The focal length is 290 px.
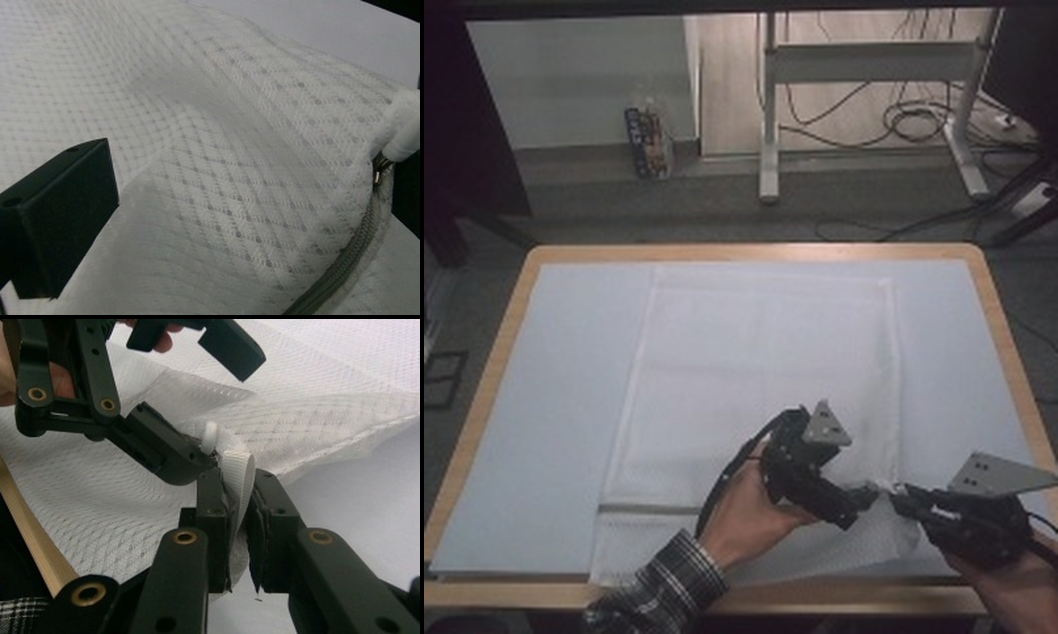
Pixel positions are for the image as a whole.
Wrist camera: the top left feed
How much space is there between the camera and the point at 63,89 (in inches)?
7.48

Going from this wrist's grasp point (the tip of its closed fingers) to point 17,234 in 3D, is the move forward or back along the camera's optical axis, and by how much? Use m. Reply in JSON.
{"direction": "back", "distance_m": 0.051}

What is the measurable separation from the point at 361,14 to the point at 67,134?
24.7 cm

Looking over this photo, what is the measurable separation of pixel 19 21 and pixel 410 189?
0.267 metres

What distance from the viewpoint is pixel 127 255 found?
11.5cm

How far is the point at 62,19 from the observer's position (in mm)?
222

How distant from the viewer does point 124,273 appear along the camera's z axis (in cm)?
10.9

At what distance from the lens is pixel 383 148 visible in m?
0.078

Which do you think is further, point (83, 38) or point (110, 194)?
point (83, 38)

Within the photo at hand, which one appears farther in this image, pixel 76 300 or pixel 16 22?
pixel 16 22

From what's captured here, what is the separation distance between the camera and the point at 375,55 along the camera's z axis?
213 mm

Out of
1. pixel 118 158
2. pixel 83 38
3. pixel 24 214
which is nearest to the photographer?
pixel 24 214

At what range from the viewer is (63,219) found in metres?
0.068

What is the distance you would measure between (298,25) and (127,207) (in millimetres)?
205

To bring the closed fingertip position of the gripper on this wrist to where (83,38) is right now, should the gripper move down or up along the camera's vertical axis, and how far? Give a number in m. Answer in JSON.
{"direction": "up", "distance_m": 0.086}

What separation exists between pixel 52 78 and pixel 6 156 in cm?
6.1

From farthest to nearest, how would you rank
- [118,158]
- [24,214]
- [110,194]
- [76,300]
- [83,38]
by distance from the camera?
[83,38] → [118,158] → [76,300] → [110,194] → [24,214]

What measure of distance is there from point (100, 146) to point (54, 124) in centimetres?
11.4

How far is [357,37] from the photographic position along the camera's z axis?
22.4 centimetres

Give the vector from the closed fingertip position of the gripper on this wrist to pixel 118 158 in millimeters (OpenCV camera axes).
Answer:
(-68, -2, 49)

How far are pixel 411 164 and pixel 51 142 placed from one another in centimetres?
17.5

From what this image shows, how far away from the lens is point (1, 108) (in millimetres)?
181

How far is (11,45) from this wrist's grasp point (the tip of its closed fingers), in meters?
0.201

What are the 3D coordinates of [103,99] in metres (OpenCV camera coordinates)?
(-0.066, -0.036, 0.183)

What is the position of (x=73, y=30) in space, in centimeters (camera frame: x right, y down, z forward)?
(-9.9, -9.2, 21.5)

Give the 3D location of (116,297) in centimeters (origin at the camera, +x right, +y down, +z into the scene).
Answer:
(-3.4, 5.0, 10.5)
